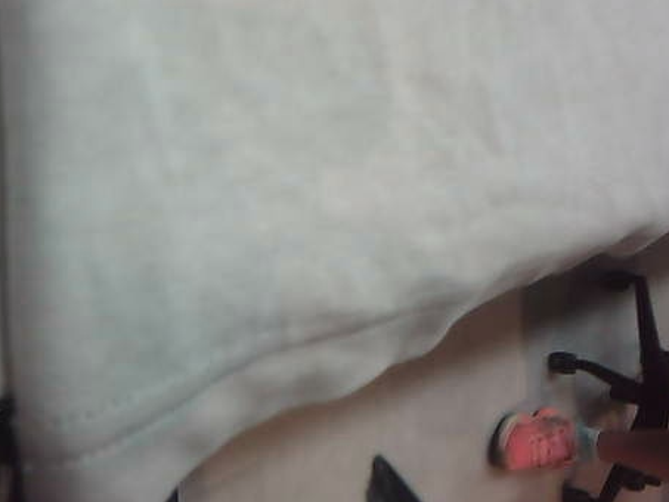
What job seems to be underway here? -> It looks like a piece of pale cloth is being handled, though the exact task isn't clear.
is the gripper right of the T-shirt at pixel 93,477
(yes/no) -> yes
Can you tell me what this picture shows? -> A blurry close-up of pale fabric with a stitched hem fills most of the view, with a person's foot in a pinkish-red shoe and the dark legs of a wheeled chair on the floor beyond it.
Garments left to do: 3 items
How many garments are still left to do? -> 3 items
